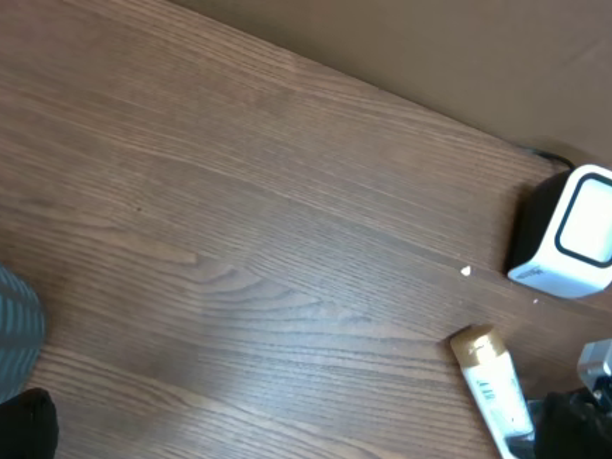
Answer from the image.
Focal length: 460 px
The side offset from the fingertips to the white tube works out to 7.3 inches right.
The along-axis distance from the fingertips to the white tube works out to 11.2 inches.
